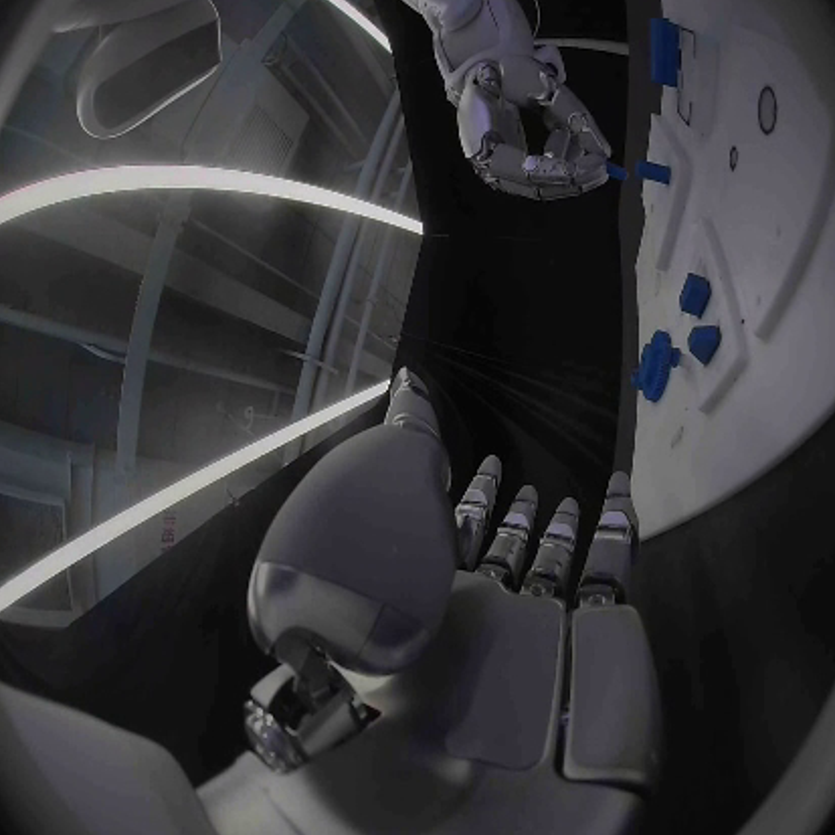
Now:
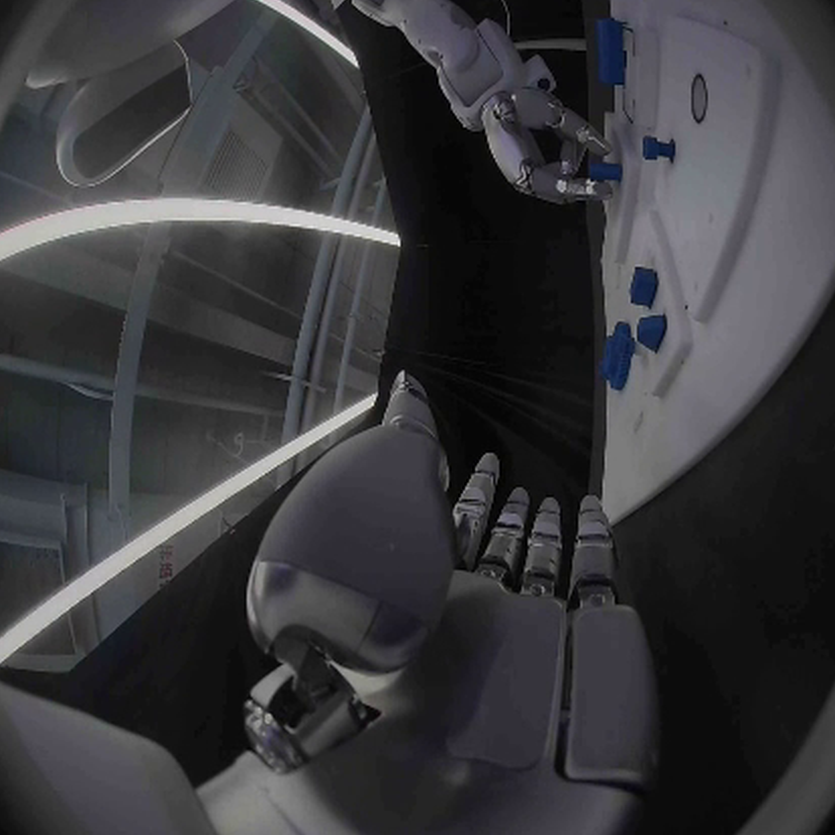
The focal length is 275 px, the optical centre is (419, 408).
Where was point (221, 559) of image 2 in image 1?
[223, 531]
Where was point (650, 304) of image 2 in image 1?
[700, 314]
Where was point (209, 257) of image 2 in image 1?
[229, 229]
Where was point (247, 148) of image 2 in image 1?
[273, 123]
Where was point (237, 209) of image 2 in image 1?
[260, 182]
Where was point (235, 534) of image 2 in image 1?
[239, 507]
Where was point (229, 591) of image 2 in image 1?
[229, 564]
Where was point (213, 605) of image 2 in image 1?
[212, 577]
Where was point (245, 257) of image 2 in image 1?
[265, 232]
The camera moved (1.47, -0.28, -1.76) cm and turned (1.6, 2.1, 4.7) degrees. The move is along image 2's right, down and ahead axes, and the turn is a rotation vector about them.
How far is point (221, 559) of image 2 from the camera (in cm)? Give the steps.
In image 1: (223, 531)
Lens distortion: too large to triangulate
Estimated depth ≈ 79.2 cm
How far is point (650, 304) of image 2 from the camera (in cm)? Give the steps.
In image 1: (700, 314)
Lens distortion: too large to triangulate
Estimated depth ≈ 14.3 cm
